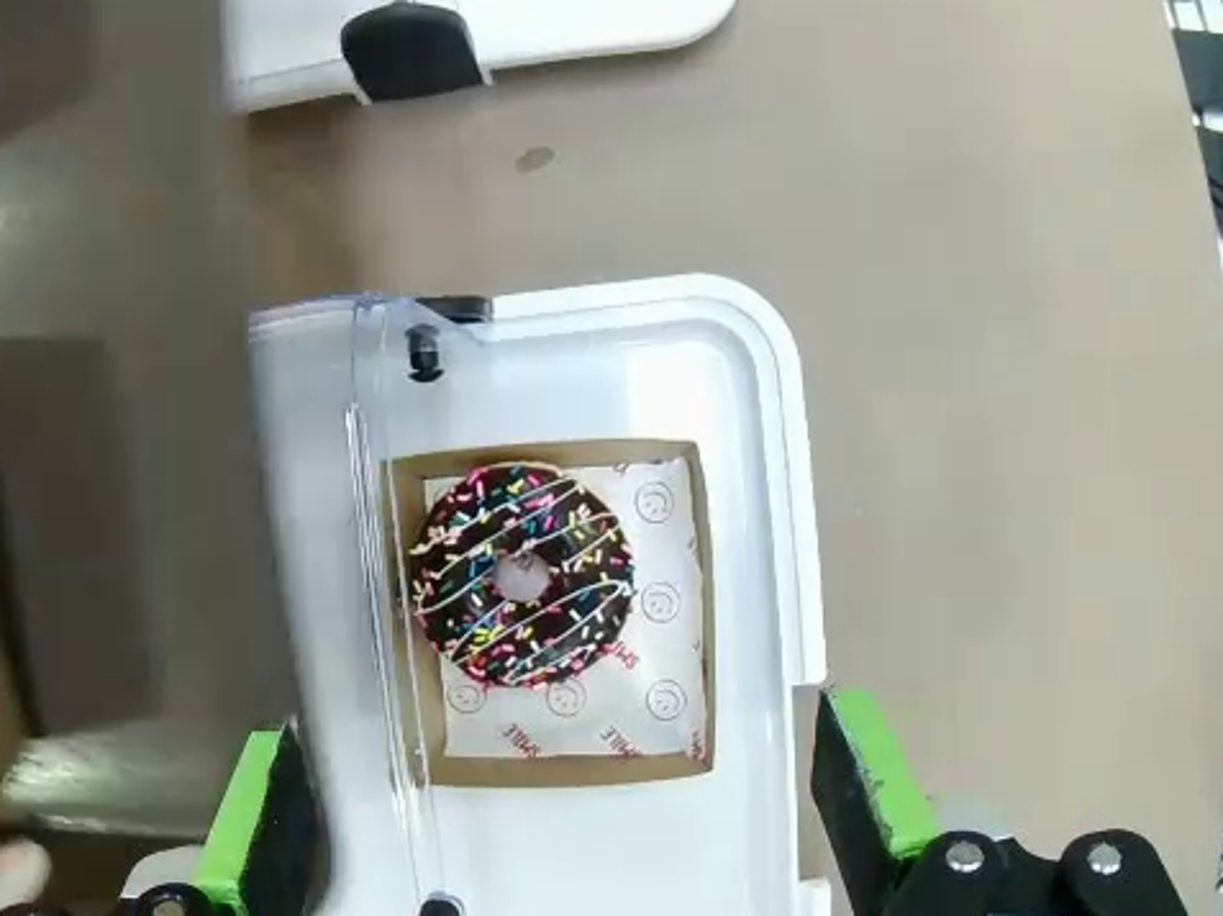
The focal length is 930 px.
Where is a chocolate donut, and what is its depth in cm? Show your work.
Location: (521, 522)
Opposite edges: (441, 497), (601, 656)
Size in the image = sqrt((601 - 441)^2 + (656 - 497)^2) = 226 px
True size ≈ 9.3 cm
Depth = focal length * true size / size in the image = 930 * 9.3 / 226 = 38.3 cm
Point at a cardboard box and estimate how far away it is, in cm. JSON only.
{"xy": [419, 709], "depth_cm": 38.7}
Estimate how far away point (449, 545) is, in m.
0.374
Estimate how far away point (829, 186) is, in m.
0.403
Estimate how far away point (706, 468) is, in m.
0.395
